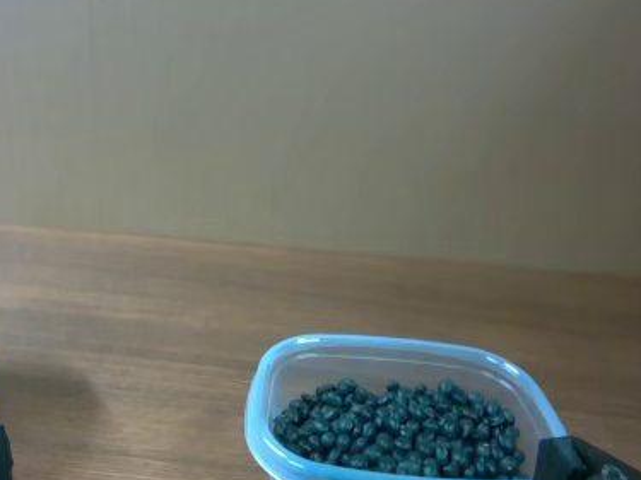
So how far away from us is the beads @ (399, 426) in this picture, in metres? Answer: Roughly 0.297 metres from the viewpoint.
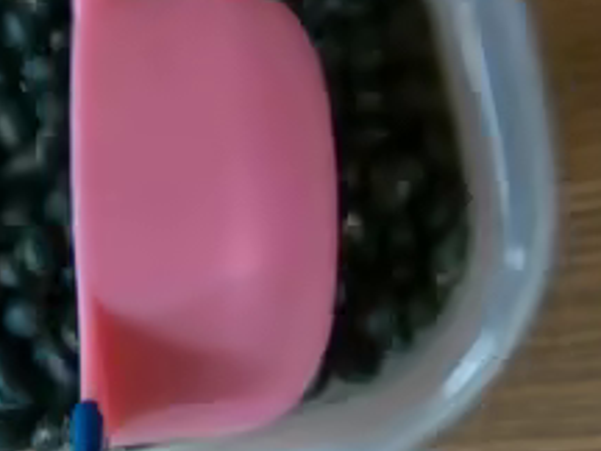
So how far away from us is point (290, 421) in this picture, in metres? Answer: Roughly 0.145 metres from the viewpoint.
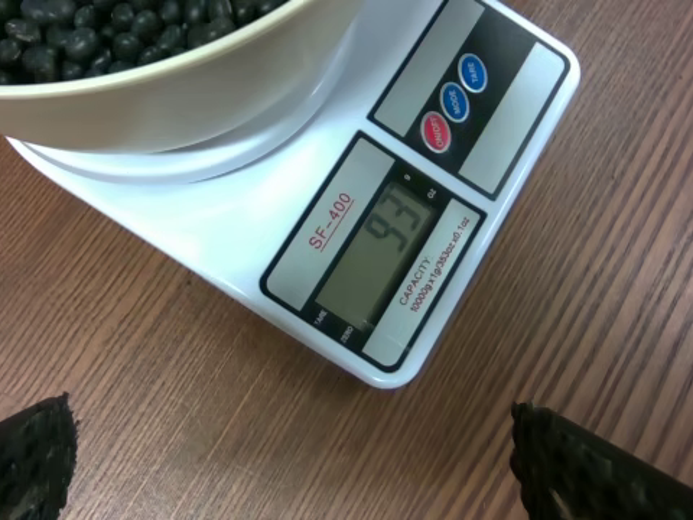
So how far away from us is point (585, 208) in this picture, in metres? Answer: Roughly 0.196 metres from the viewpoint.
